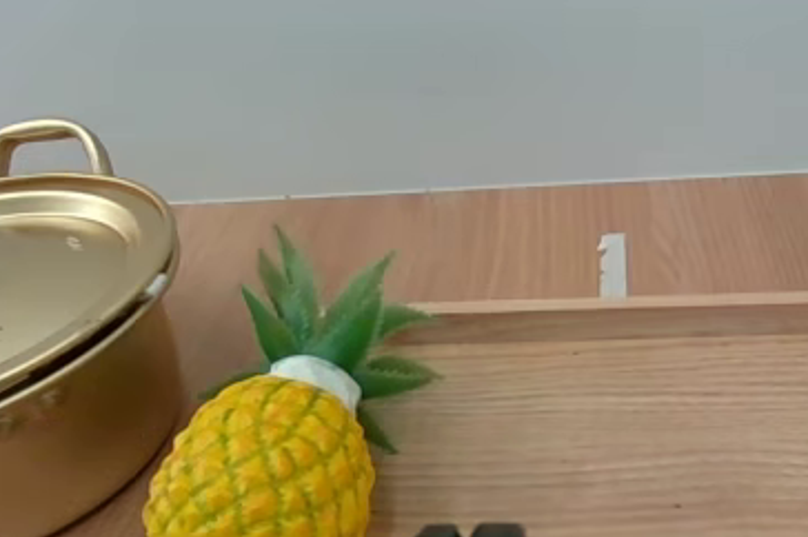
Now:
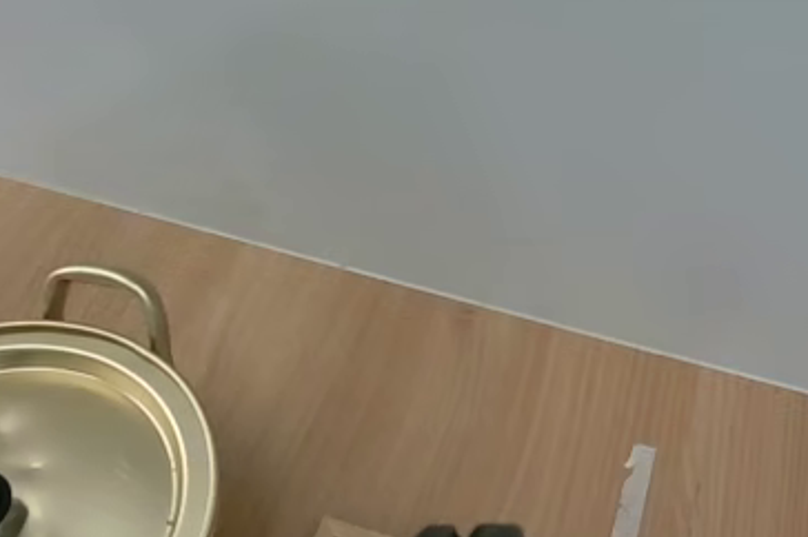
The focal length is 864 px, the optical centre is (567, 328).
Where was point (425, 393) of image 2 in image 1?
[386, 251]
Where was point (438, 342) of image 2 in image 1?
[392, 221]
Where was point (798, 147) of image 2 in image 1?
out of view
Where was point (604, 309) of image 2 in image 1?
[540, 144]
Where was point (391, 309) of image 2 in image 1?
[341, 213]
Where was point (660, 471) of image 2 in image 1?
[633, 245]
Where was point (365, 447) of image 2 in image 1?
[334, 294]
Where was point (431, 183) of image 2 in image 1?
[347, 42]
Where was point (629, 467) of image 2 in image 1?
[602, 249]
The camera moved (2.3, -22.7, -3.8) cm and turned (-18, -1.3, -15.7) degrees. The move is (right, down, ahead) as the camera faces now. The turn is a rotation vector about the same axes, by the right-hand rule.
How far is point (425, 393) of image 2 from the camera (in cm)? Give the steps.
In image 1: (386, 251)
Lens distortion: small
Corrected for the turn = (386, 251) rotated by (18, 1.3, 15.7) degrees = (460, -86)
Parallax in y = -86 - 393 = -479 px
Pixels from centre = -86 - 328 = -414 px
Depth = (focal length * move down - pixels from centre * move ahead) / parallax = (864 * (-22.7) - (-414) * (-3.8)) / (-479) = (-19612.8 - 1573.2) / (-479) = -21186 / (-479) = 44.2 cm
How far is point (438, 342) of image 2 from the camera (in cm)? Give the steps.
In image 1: (392, 221)
Lens distortion: small
Corrected for the turn = (392, 221) rotated by (18, 1.3, 15.7) degrees = (474, -119)
Parallax in y = -119 - 342 = -461 px
Pixels from centre = -119 - 328 = -447 px
Depth = (focal length * move down - pixels from centre * move ahead) / parallax = (864 * (-22.7) - (-447) * (-3.8)) / (-461) = (-19612.8 - 1698.6) / (-461) = -21311.4 / (-461) = 46.2 cm
